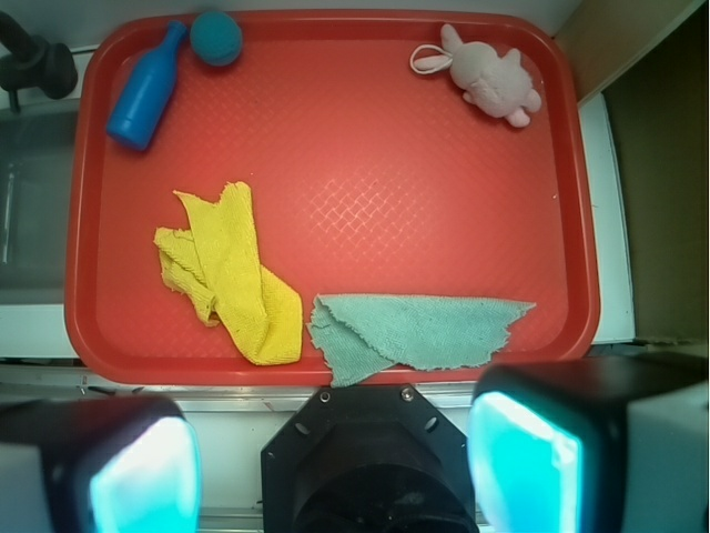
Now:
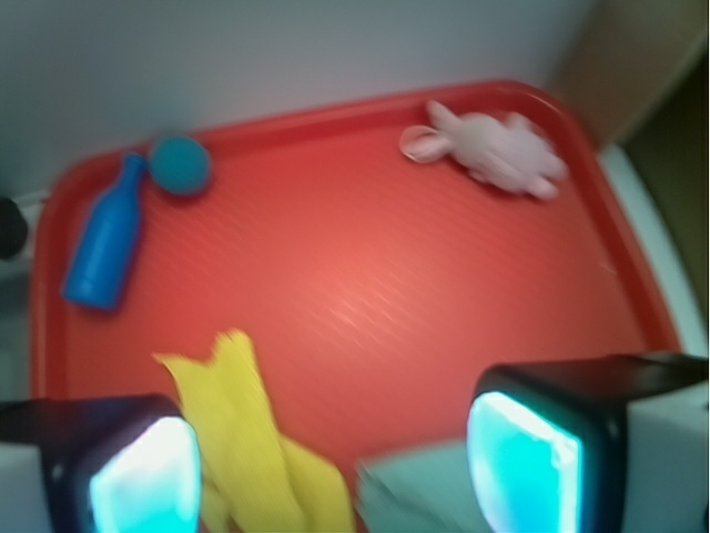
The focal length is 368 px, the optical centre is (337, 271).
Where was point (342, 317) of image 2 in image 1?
[327, 189]
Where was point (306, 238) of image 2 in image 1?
[311, 120]
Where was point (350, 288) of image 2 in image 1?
[338, 168]
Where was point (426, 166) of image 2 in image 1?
[427, 80]
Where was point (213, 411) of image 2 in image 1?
[213, 240]
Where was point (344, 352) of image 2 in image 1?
[323, 217]
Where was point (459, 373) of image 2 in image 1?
[410, 252]
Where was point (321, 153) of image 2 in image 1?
[338, 51]
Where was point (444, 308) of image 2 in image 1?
[411, 199]
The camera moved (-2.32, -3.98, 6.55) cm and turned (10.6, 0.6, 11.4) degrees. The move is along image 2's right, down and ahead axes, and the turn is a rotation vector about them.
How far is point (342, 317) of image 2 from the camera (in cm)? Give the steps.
In image 1: (327, 189)
Lens distortion: small
Corrected for the turn = (327, 189) rotated by (-10.6, -0.6, -11.4) degrees = (314, 262)
Parallax in y = 262 - 317 = -55 px
Pixels from centre = 262 - 271 = -9 px
Depth = (focal length * move down - pixels from centre * move ahead) / parallax = (368 * (-3.98) - (-9) * 6.55) / (-55) = (-1464.64 - (-58.95)) / (-55) = -1405.69 / (-55) = 25.6 cm
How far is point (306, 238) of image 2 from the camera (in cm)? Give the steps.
In image 1: (311, 120)
Lens distortion: small
Corrected for the turn = (311, 120) rotated by (-10.6, -0.6, -11.4) degrees = (287, 202)
Parallax in y = 202 - 238 = -36 px
Pixels from centre = 202 - 271 = -69 px
Depth = (focal length * move down - pixels from centre * move ahead) / parallax = (368 * (-3.98) - (-69) * 6.55) / (-36) = (-1464.64 - (-451.95)) / (-36) = -1012.69 / (-36) = 28.1 cm
